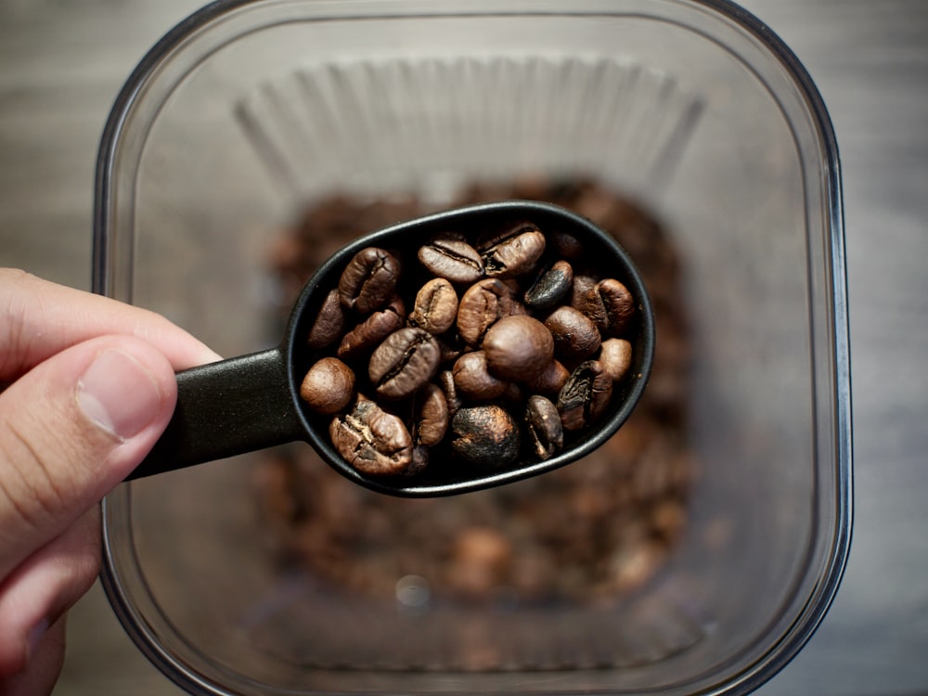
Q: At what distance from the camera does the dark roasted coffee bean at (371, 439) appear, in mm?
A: 126 mm
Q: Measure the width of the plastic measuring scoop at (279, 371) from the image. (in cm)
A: 3.7 cm
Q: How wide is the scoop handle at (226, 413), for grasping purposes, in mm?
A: 14 mm
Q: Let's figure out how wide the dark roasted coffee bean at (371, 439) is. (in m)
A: 0.009 m
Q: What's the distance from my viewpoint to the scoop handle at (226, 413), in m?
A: 0.131 m
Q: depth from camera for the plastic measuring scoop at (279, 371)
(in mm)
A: 130 mm
